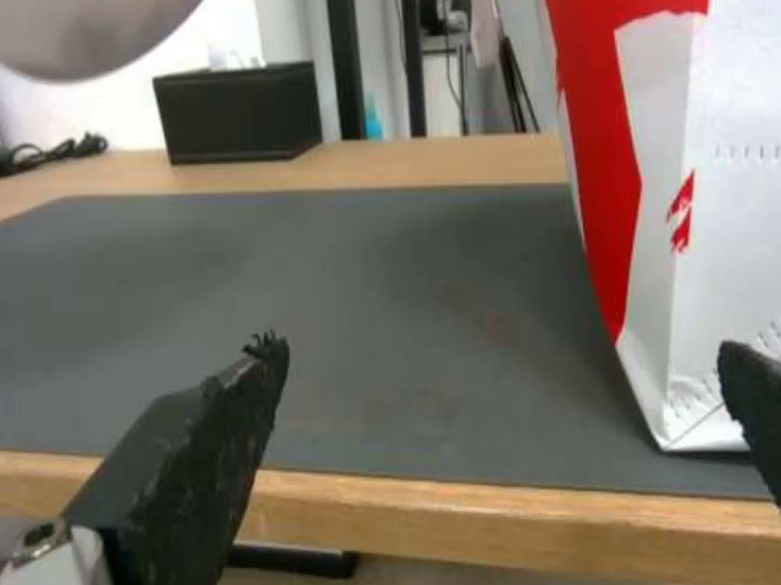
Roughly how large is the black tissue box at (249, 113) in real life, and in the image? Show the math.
Actual size ≈ 22.9 cm
Opposite edges: (161, 121), (318, 108)
Apparent size = √((318 − 161)² + (121 − 108)²) = 158 px
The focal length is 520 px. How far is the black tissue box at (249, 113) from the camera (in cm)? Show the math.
Distance from the camera = focal length × actual size / apparent size = 520 × 22.9 / 158 = 75.4 cm
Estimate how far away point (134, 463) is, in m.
0.084
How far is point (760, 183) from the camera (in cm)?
20.9
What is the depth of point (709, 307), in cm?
22.9
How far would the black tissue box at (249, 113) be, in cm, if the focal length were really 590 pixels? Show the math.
Distance from the camera = focal length × actual size / apparent size = 590 × 22.9 / 158 = 85.5 cm
